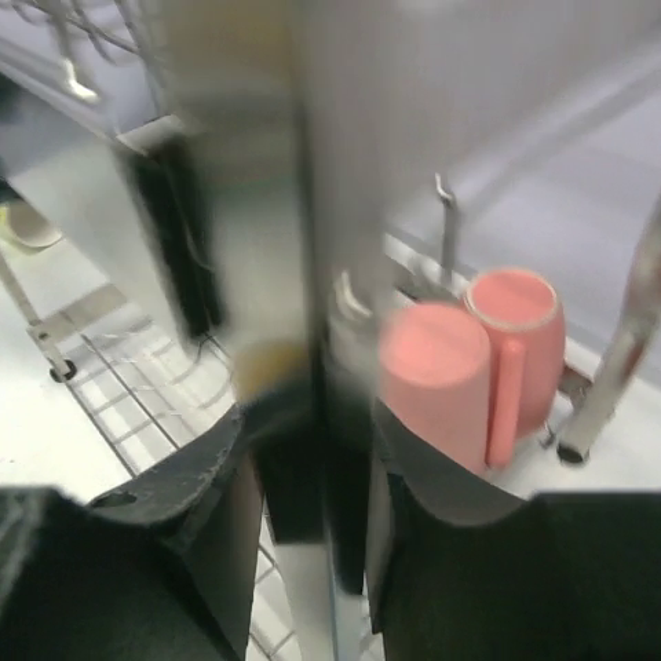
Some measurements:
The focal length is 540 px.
Does the pink cup @ (517, 306) lie on the left-hand or right-hand side of the gripper? Reply in plain English.
Answer: Right.
Robot self-check: advance 7.2 centimeters in gripper direction; still short of the pink cup @ (517, 306)? True or false?
Answer: true
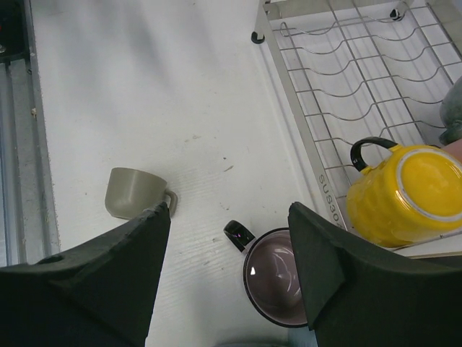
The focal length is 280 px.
Does the dish rack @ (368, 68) lie on the left-hand or right-hand side of the gripper? Reply in plain English.
Answer: Right.
Robot self-check: advance 12 centimeters in gripper direction; still short of the yellow mug? True or false?
Answer: false
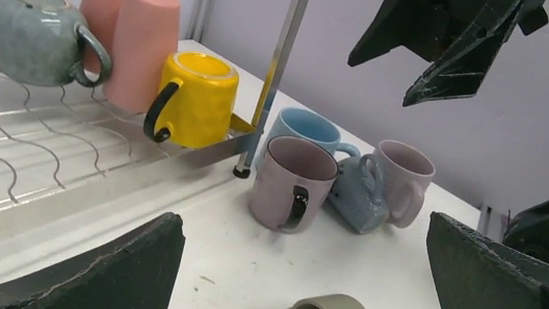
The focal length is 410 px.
Does the mauve mug @ (408, 173) lie on the left-hand or right-hand side of the gripper? Reply in plain English.
Answer: Right.
Robot self-check: advance 54 centimeters in gripper direction; still short of the yellow glazed ceramic mug @ (188, 114)? True or false?
Answer: false
